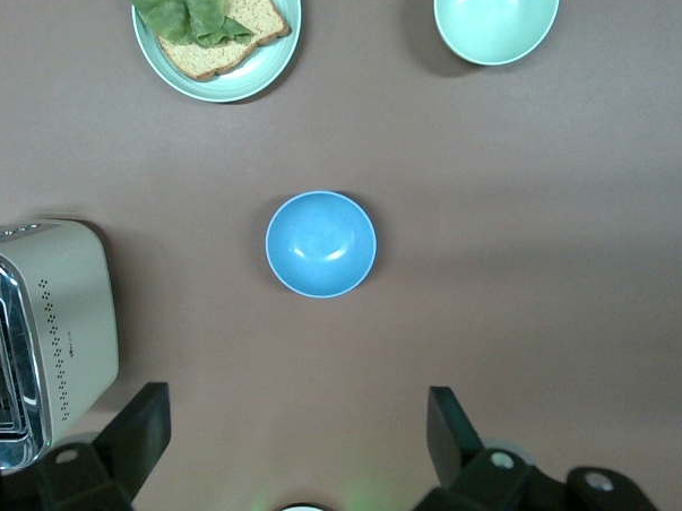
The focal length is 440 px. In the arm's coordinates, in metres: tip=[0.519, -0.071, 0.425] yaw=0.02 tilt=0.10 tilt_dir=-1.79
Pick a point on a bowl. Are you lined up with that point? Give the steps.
Bowl: pixel (319, 236)
Spot straight below the gripper: (326, 232)
Error right in the picture ≈ -0.009 m
Error up in the picture ≈ -0.006 m
Picture right, in the arm's axes = (cos(yaw), sin(yaw)) = (cos(0.02), sin(0.02)) = (1.000, 0.020)
Picture up, in the arm's axes = (-sin(yaw), cos(yaw)) = (-0.020, 1.000)
Move = error right * picture right + error up * picture up = -0.009 * (1.000, 0.020) + (-0.006) * (-0.020, 1.000) = (-0.009, -0.006) m
Goal = tip + move = (0.519, -0.071) + (-0.009, -0.006) = (0.510, -0.077) m
Length of the move = sqrt((-0.009)^2 + (-0.006)^2) = 0.011 m
Lined up (within 0.02 m)? 0.011 < 0.02, so yes
